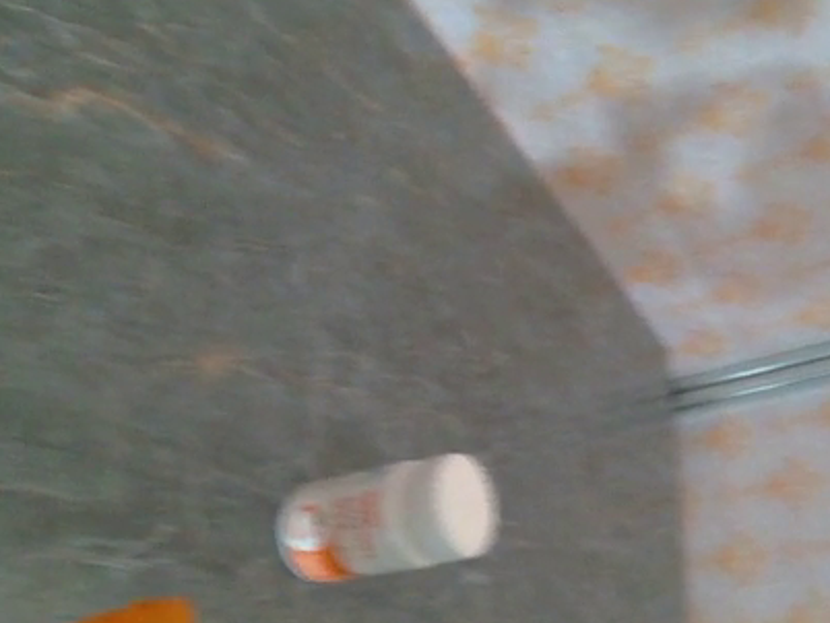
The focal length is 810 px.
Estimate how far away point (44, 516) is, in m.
0.259
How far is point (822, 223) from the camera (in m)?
0.725
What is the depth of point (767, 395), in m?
0.893
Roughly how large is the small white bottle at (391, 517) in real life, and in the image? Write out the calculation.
Physical size ≈ 9.4 cm
Edge pixels: (276, 537), (496, 500)
Apparent size = √((496 - 276)² + (537 - 500)²) = 223 px
